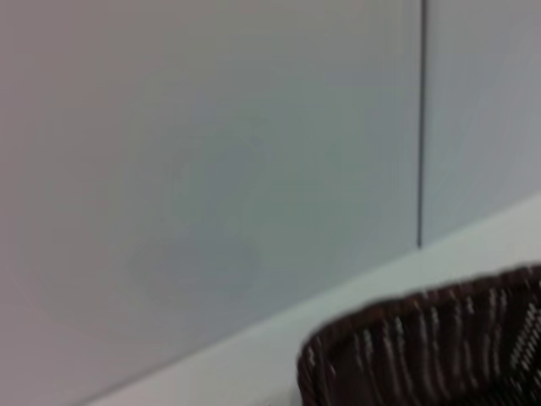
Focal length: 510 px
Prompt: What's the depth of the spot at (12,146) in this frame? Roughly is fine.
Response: 28 cm

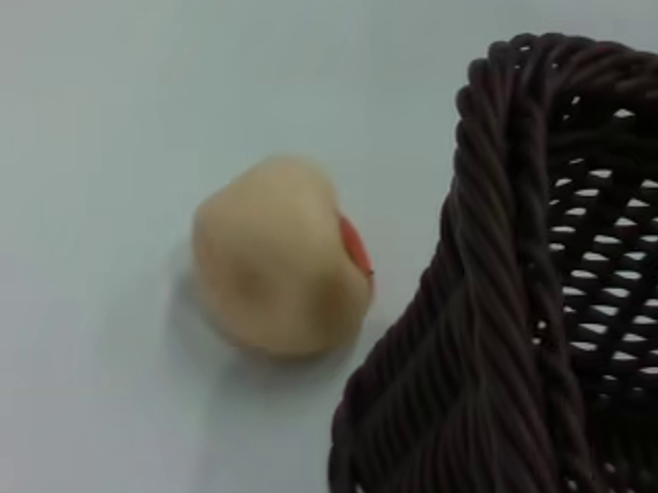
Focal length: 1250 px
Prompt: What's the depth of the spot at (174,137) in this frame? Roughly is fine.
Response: 45 cm

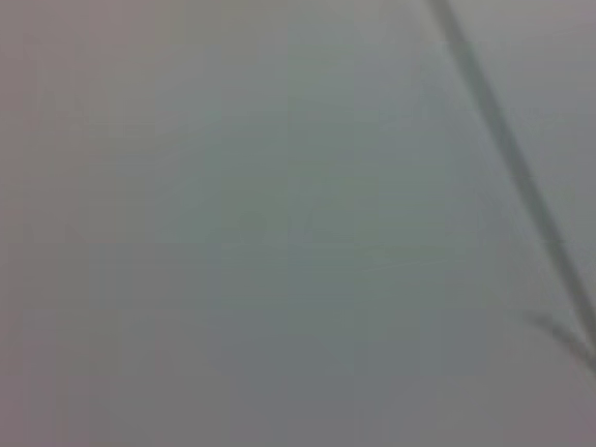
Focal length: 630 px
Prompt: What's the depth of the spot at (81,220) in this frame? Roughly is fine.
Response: 35 cm

